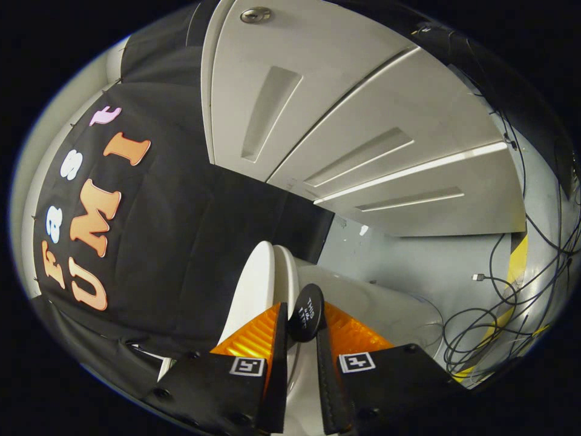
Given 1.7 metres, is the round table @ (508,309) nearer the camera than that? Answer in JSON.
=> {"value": null}
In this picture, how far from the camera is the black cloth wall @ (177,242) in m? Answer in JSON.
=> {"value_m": 0.904}
